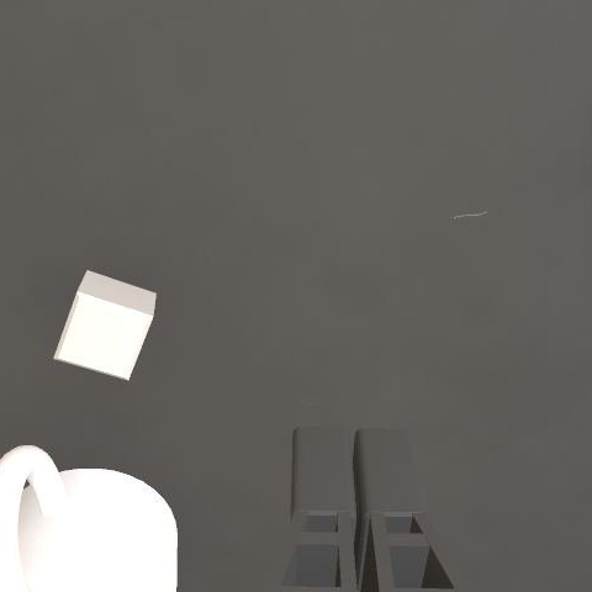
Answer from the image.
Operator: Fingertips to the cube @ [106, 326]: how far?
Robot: 0.117 m
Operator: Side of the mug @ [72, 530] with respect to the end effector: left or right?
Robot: left
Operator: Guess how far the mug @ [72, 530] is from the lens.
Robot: 0.213 m
